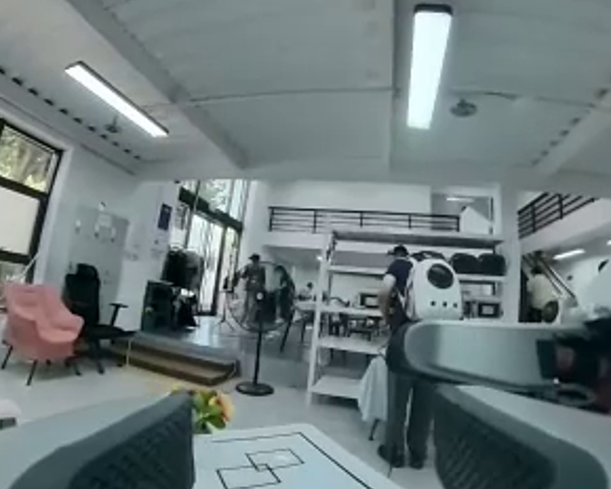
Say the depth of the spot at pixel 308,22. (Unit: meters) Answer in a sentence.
I'd estimate 1.87 m.
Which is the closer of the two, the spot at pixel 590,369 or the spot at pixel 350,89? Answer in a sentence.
The spot at pixel 590,369 sits closer.
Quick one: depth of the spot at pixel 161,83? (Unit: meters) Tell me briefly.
Roughly 2.52 m from the viewpoint.
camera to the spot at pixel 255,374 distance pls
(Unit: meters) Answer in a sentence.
It's about 3.33 m away.
